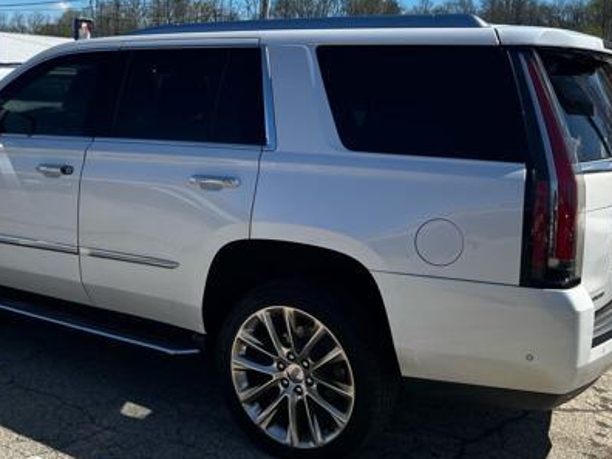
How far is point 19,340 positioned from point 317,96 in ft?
8.66

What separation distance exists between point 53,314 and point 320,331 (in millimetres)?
1645

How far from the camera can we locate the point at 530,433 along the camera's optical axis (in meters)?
3.92

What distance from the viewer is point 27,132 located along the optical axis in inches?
162

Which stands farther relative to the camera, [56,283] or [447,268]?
[56,283]

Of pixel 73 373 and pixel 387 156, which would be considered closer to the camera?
pixel 387 156

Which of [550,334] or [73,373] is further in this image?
[73,373]

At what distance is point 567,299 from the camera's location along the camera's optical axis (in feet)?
9.28

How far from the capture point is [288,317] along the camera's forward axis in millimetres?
3343

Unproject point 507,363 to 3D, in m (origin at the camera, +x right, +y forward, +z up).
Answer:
(0.76, 2.95, -0.50)

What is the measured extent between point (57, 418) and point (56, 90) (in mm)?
1798

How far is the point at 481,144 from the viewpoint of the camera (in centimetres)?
292

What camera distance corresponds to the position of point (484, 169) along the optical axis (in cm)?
288

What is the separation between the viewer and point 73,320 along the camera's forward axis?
13.0ft

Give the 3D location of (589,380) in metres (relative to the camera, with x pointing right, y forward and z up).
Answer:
(1.08, 3.04, -0.58)

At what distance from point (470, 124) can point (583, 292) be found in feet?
2.46

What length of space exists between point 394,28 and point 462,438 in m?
2.02

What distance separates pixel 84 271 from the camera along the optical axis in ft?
12.6

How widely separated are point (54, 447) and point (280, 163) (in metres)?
1.66

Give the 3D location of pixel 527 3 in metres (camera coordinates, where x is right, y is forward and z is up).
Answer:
(13.99, 47.74, 14.33)

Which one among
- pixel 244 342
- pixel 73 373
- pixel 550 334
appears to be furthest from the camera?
pixel 73 373

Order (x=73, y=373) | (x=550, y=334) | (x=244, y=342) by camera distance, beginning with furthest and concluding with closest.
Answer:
(x=73, y=373) → (x=244, y=342) → (x=550, y=334)

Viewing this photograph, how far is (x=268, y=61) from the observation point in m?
3.43
